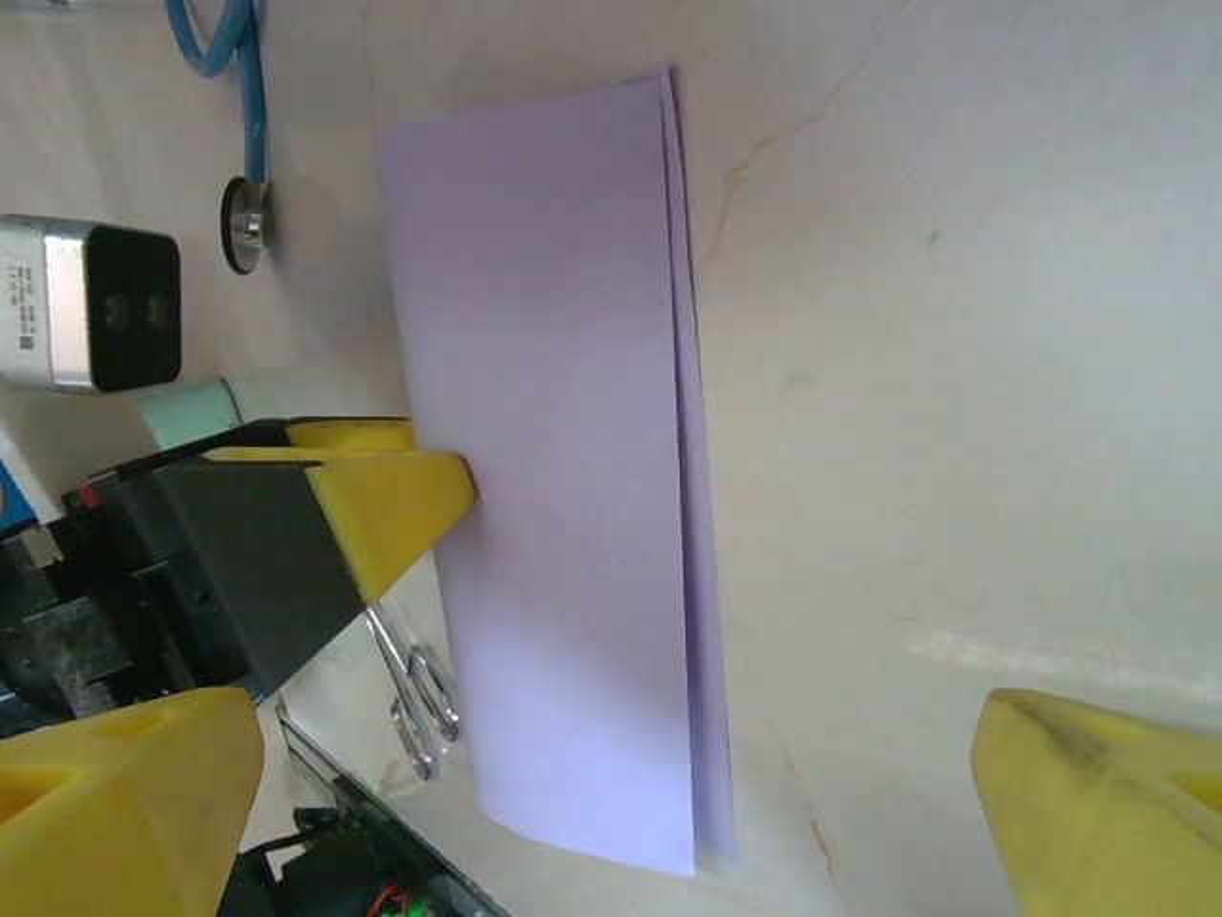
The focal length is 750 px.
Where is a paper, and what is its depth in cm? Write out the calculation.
Pixel: (554, 478)
Endpoints: (524, 103), (594, 854)
Size in pixels = √((594 − 524)² + (854 − 103)²) = 754 px
True size ≈ 19.9 cm
Distance = focal length × true size / size in pixels = 750 × 19.9 / 754 = 19.8 cm
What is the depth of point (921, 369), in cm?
12.1
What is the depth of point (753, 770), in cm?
18.2
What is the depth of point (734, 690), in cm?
18.0
